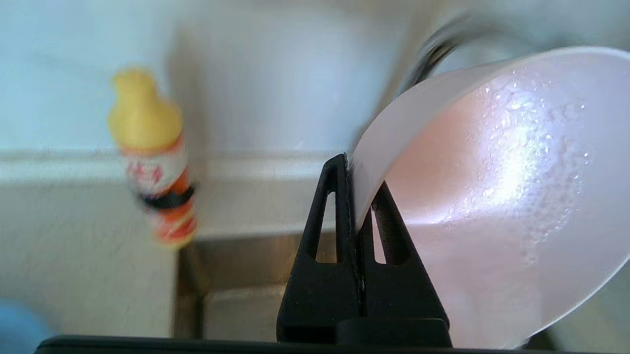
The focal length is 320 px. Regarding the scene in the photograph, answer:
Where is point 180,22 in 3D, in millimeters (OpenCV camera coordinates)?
(-145, -167, 335)

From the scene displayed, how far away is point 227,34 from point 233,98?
0.278ft

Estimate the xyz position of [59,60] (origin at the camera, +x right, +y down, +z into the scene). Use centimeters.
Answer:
(-27.8, -13.1, 34.1)

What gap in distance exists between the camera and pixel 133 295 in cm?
36.3

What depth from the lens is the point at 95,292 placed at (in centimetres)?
35.6

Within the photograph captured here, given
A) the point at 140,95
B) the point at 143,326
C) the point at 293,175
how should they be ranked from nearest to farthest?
the point at 140,95, the point at 143,326, the point at 293,175

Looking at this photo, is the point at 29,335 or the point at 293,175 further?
the point at 293,175

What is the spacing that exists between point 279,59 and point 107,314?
1.148 ft

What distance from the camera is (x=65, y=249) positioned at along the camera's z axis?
376mm

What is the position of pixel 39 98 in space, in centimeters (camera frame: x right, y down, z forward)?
(-32.3, -9.7, 36.7)

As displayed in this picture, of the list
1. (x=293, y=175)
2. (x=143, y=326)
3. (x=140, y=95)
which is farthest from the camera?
(x=293, y=175)

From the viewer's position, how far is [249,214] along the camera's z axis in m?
0.464

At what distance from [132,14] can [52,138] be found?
21.3 centimetres

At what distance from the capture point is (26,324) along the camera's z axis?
12.75 inches

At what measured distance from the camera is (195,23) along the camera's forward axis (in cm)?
33.9

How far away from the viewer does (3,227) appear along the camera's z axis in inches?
14.90

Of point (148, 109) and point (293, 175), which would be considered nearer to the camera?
point (148, 109)

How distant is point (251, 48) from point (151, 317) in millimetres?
326

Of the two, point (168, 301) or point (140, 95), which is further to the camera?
point (168, 301)

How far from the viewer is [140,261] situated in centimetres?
38.7

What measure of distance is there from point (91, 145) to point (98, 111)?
0.200ft

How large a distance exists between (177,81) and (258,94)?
9.8 cm

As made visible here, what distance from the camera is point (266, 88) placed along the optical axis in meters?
0.415
